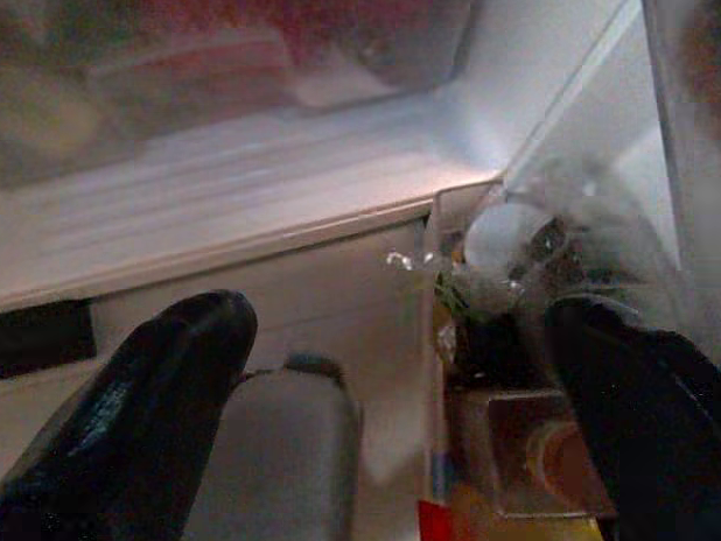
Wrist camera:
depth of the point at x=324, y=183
About 0.502 m from the camera.

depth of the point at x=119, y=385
About 0.064 m from the camera.

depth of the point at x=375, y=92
About 0.496 m from the camera.

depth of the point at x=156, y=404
About 0.063 m from the camera.

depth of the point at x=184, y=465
About 0.071 m from the camera.

